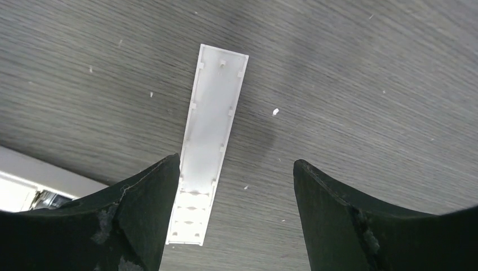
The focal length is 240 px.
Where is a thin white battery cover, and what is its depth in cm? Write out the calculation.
Position in the image: (211, 141)
Edges: (183, 143), (225, 154)
Size in pixels = sqrt((225 - 183)^2 + (154 - 143)^2) = 43 px
Real size: about 3.0 cm
Depth = focal length * real size / size in pixels = 240 * 3.0 / 43 = 16.7 cm
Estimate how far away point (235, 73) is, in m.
0.151
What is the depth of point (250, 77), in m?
0.155
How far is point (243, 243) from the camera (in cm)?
20.8
